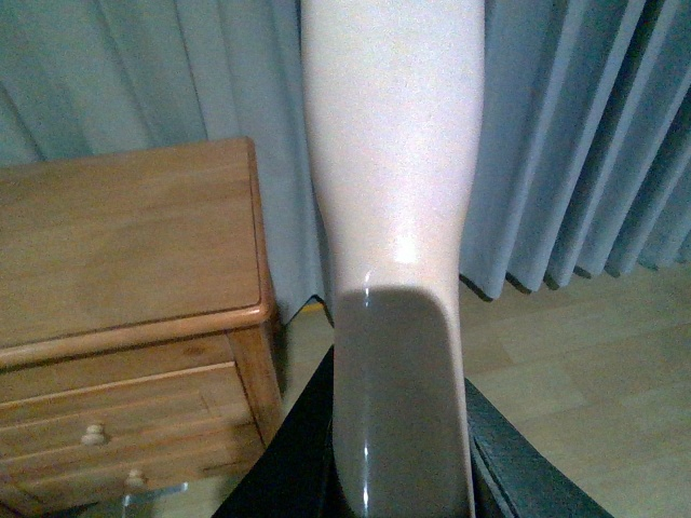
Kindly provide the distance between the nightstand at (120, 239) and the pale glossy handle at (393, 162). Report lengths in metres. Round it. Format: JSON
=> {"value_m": 0.55}
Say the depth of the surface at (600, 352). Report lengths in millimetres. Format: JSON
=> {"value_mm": 1013}
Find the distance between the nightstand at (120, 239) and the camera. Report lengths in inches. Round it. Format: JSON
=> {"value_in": 21}
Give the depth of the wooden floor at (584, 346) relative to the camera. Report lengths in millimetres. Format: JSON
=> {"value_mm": 1025}
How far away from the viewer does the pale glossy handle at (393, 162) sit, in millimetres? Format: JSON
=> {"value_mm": 79}
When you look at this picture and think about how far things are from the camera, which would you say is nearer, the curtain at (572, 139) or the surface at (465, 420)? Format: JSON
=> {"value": "surface at (465, 420)"}
